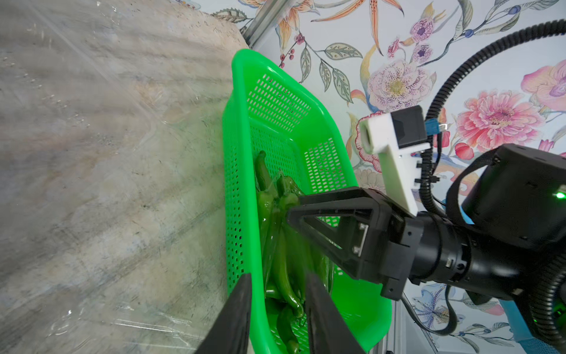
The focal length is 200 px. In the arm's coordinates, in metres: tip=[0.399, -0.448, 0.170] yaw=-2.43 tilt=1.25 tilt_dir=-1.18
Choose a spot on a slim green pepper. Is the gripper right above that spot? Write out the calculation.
Slim green pepper: pixel (262, 172)
Going straight down, the gripper lands at: (165, 309)
Error right in the image ≈ 0.069 m
Error up in the image ≈ 0.163 m
Image right, in the arm's axes = (cos(yaw), sin(yaw)) = (cos(-2.43), sin(-2.43)) = (-0.757, -0.653)
Image up, in the arm's axes = (-sin(yaw), cos(yaw)) = (0.653, -0.757)
Move = error right × image right + error up × image up = 0.069 × (-0.757, -0.653) + 0.163 × (0.653, -0.757) = (0.054, -0.168) m
Target = tip + move = (0.399, -0.448) + (0.054, -0.168) = (0.453, -0.616) m
Length of the move = √(0.054² + (-0.168)²) = 0.176 m
Lined up (within 0.02 m)? 0.176 ≥ 0.02, so no
